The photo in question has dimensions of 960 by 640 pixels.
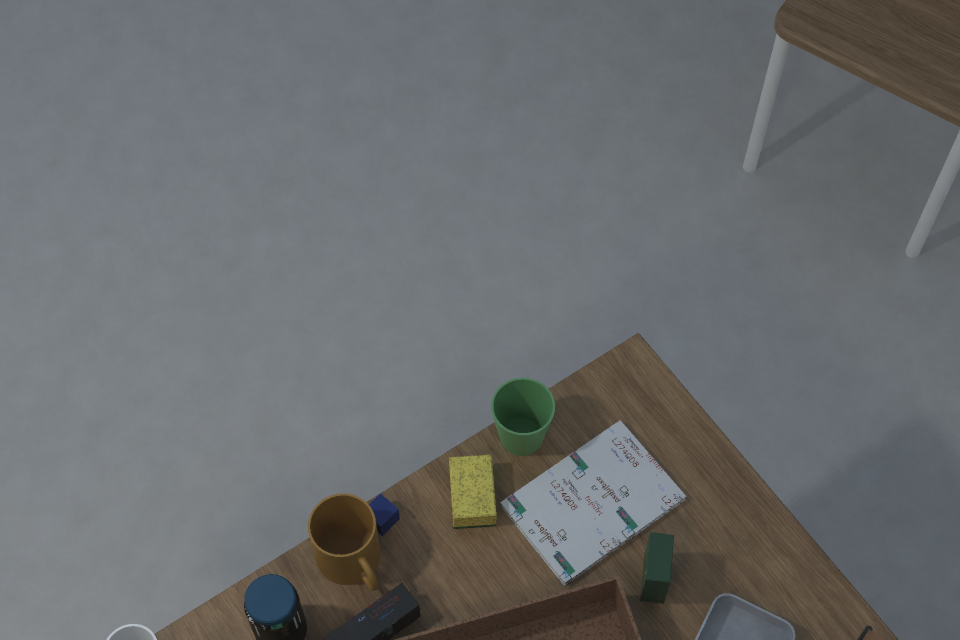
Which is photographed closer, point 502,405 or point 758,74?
point 502,405

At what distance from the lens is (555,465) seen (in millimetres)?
2092

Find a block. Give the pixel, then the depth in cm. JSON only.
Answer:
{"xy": [384, 513], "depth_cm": 203.5}

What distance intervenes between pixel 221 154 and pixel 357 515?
4.652 feet

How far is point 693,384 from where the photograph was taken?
116.92 inches

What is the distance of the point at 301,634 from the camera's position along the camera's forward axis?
1957 millimetres

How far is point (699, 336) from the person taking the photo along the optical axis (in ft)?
9.92

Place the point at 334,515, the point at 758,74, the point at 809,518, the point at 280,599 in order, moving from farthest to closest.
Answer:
the point at 758,74 > the point at 809,518 > the point at 334,515 > the point at 280,599

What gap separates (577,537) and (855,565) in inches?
37.14

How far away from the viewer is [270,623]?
73.62 inches

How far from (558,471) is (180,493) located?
1.03 metres

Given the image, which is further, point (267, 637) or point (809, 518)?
point (809, 518)

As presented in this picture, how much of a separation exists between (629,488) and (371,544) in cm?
36.8

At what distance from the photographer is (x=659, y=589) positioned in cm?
196.3

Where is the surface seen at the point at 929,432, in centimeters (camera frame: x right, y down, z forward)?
(86.1, 21.6, 291.8)

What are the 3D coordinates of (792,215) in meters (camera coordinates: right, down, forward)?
(0.649, -0.217, 3.165)

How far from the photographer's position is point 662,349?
300.8 cm

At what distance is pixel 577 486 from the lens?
6.813 feet

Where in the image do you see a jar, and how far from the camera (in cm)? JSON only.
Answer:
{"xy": [274, 609], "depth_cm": 187.4}
